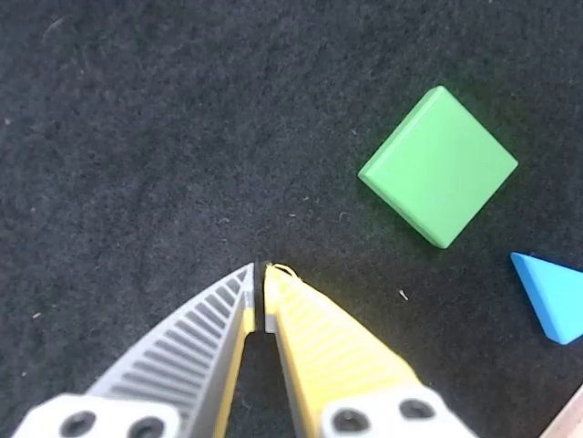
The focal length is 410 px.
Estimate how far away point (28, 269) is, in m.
0.12
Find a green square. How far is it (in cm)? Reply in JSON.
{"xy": [438, 166], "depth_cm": 12.4}
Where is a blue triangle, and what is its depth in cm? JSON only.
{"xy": [552, 293], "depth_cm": 13.4}
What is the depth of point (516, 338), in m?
0.14
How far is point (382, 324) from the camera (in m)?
0.13
